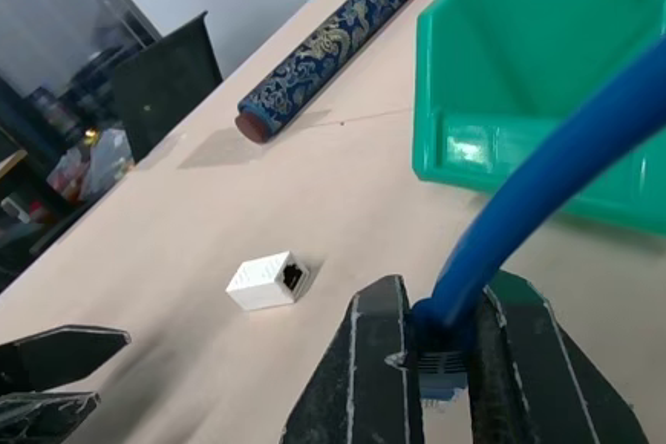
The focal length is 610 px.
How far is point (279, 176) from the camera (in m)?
0.400
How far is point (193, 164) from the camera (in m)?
0.547
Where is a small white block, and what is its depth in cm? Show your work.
Position in the image: (270, 280)
Opposite edges: (227, 292), (307, 273)
Span in the image = sqrt((307 - 227)^2 + (292 - 273)^2) = 82 px
Actual span ≈ 3.8 cm
Distance = focal length * actual span / span in the image = 610 * 3.8 / 82 = 28.3 cm
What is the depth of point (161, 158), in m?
0.645
